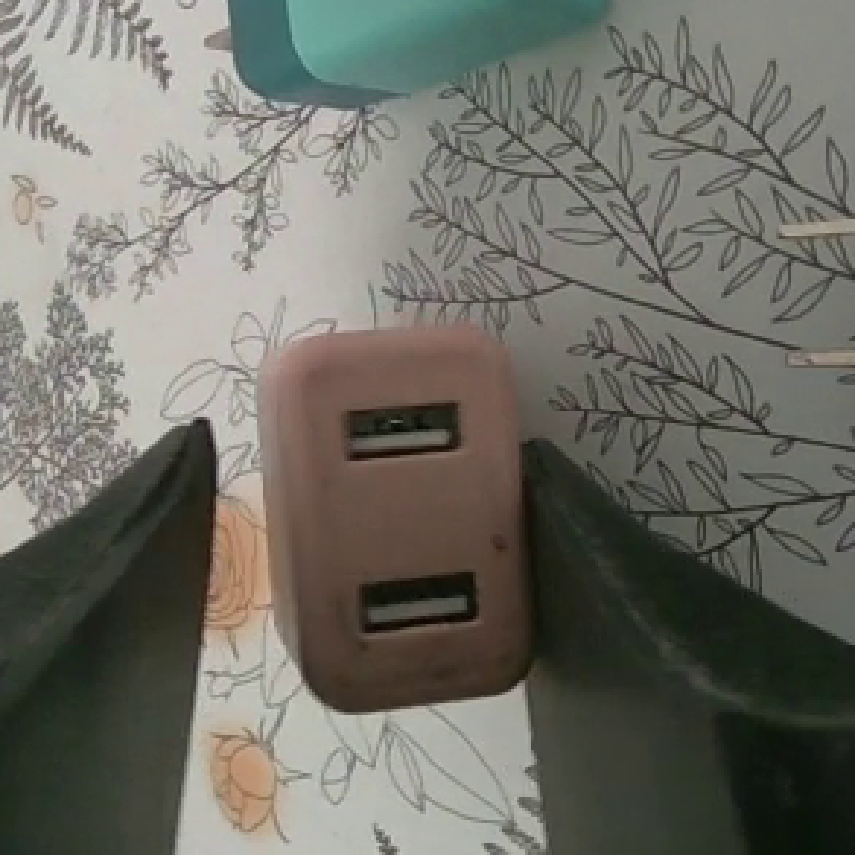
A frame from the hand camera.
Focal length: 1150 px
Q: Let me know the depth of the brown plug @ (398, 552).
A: 4.8 in or so.
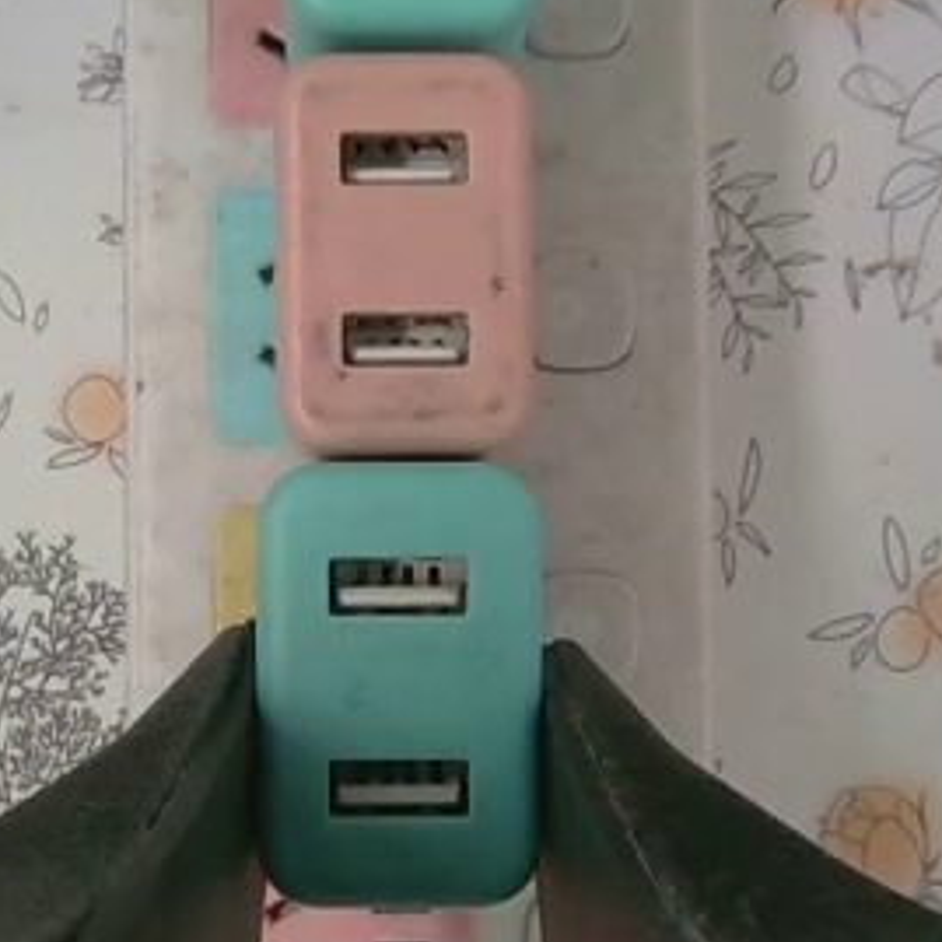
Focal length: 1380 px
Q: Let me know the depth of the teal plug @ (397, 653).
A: 5.0 in or so.
